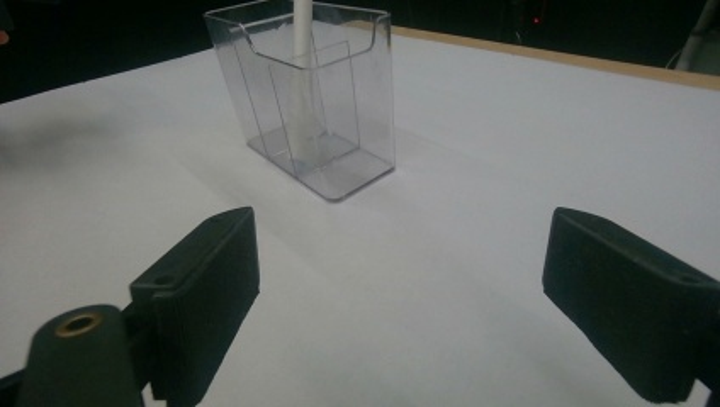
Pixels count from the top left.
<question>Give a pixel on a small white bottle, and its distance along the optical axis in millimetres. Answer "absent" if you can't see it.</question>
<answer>absent</answer>
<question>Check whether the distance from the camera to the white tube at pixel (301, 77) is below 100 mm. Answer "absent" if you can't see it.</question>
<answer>No</answer>
